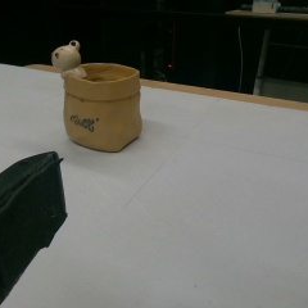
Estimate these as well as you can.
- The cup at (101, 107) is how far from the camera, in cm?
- ~27.0 cm.
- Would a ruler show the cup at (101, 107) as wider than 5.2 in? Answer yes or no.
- No.
